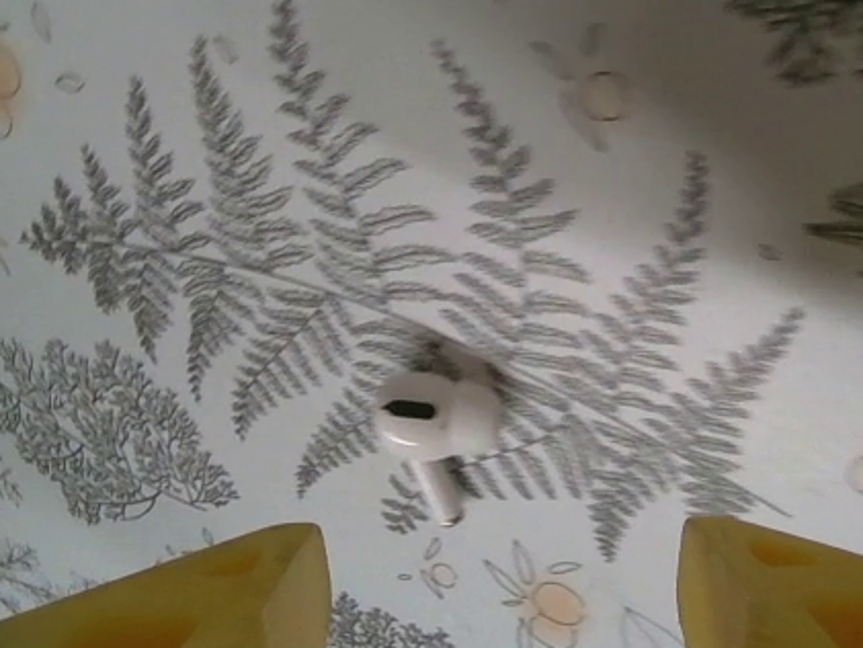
<question>To make the centring error on the patterned wallpaper at pixel 689,93 worse, should the camera be rotated right or left? Return JSON.</question>
<answer>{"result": "left"}</answer>
<question>Is pulling the patterned wallpaper at pixel 689,93 to the right in the photo a way to move it away from the white earbud at pixel 431,417? Return JSON.</question>
<answer>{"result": "yes"}</answer>
<question>If objects were handed over in order from the top of the image to the bottom, which of the patterned wallpaper at pixel 689,93 or the white earbud at pixel 431,417 would be handed over first? Return JSON.</question>
<answer>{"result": "the patterned wallpaper"}</answer>
